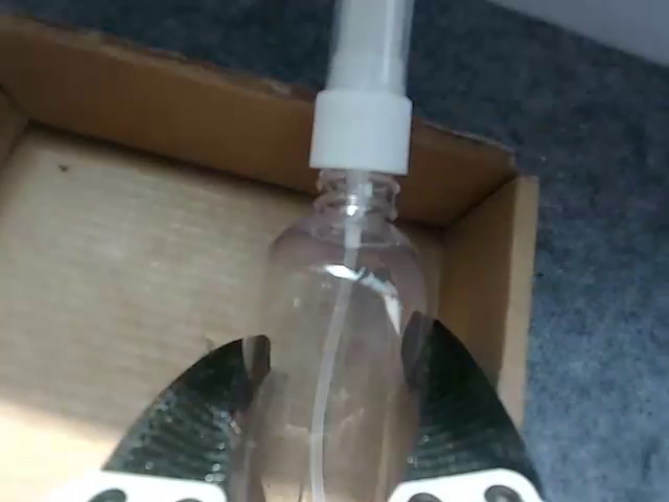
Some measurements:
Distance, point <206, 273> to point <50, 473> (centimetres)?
The segment joining point <206, 273> and point <50, 473> has a length of 6.3 centimeters.
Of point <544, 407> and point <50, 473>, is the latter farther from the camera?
No
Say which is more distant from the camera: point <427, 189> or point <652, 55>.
Comparing how far point <427, 189> and point <652, 55> are from the camera, the farther is point <652, 55>.
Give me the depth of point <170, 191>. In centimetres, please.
From where the picture was taken, point <170, 191> is about 14.6 centimeters away.
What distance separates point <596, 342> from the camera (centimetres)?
The distance from the camera to point <596, 342> is 15.2 centimeters.
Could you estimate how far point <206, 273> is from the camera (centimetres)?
The distance from the camera to point <206, 273> is 13.9 centimeters.
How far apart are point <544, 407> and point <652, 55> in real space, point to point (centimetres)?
Point <652, 55> lies at a distance from point <544, 407> of about 15.2 centimeters.
